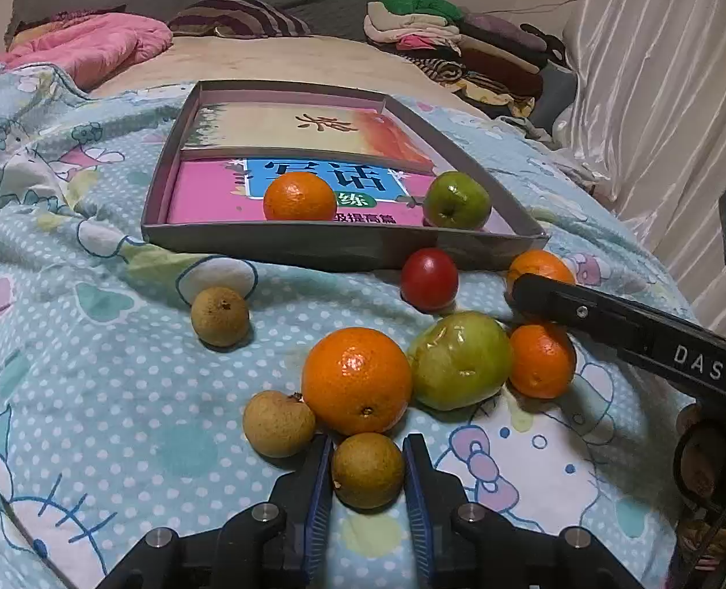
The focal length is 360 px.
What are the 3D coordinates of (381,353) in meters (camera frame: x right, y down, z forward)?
(0.006, 0.019, 0.115)

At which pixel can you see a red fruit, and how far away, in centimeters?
(430, 279), 16.0 centimeters

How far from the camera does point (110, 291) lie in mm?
124

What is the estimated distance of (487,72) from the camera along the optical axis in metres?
1.438

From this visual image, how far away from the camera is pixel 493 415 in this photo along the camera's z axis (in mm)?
144

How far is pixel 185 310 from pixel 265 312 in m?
0.035

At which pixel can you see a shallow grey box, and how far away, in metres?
[316,245], 0.152 metres

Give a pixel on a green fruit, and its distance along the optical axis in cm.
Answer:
(460, 361), 12.5 cm

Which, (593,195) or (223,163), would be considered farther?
(593,195)

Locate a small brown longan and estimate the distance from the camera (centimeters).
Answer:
(368, 470), 9.6 centimeters

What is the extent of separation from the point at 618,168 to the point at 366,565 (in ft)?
5.974

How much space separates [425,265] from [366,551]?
121 mm

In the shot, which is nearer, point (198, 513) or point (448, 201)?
point (198, 513)

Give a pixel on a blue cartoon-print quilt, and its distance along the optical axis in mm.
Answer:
(86,354), 95 mm

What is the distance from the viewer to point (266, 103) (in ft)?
1.077

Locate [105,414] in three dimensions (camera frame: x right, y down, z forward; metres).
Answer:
(-0.083, 0.034, 0.086)

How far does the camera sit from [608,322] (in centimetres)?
11.6

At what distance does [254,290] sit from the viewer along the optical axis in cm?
14.2

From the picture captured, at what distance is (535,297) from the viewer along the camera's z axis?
15.4 centimetres

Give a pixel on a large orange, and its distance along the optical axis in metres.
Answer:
(357, 380), 0.108 metres

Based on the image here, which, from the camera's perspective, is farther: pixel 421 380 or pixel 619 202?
pixel 619 202

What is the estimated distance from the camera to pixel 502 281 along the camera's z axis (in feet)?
0.644

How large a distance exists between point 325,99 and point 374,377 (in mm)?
370
